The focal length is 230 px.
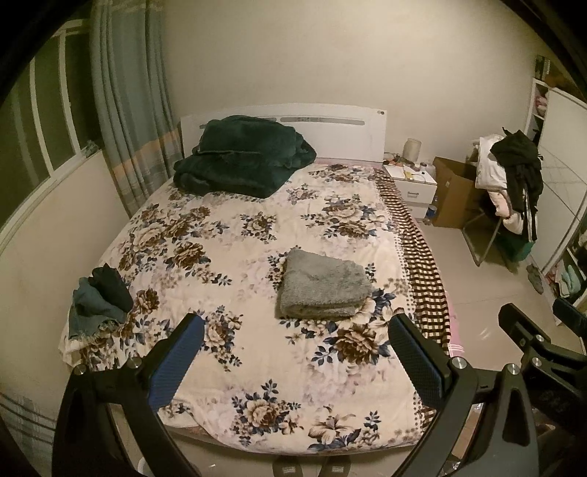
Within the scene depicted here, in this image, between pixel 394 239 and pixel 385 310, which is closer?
pixel 385 310

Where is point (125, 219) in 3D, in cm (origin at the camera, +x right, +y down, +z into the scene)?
(-125.9, -20.8, 131.7)

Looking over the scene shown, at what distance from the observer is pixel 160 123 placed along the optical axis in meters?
1.411

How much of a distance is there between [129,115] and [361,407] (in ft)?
6.596

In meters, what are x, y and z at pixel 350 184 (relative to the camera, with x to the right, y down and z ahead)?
(0.365, -0.412, 1.374)

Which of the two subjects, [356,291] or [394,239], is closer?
[356,291]

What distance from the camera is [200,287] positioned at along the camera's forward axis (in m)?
0.795

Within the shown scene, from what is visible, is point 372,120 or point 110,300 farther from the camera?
point 372,120

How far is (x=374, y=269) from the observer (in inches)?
33.45

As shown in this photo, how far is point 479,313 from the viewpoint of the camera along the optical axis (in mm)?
1129

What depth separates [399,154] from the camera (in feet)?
5.675

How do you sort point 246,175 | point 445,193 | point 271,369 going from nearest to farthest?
point 271,369, point 246,175, point 445,193

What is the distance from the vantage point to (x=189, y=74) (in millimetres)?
1340

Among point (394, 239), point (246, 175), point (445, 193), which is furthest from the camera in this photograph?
point (445, 193)

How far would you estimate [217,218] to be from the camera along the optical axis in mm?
1106

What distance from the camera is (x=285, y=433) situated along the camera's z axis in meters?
0.452

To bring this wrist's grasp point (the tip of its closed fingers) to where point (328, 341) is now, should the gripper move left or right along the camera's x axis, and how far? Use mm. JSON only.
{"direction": "right", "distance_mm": 108}

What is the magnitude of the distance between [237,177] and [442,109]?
5.949 feet

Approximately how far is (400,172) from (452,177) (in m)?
0.468

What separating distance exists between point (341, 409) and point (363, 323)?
29.3cm

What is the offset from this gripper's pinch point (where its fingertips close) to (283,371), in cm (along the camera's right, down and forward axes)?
(-3.0, 32.6, 45.3)

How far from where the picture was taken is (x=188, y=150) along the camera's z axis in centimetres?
181.1

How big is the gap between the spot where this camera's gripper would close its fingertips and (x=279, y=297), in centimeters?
66.0

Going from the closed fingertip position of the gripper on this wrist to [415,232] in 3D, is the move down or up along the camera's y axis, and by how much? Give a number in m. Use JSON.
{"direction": "up", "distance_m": 0.112}

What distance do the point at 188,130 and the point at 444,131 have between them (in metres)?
2.336

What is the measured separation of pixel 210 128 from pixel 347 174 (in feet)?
3.426

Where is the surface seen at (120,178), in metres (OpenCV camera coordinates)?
(-1.185, -0.469, 1.129)
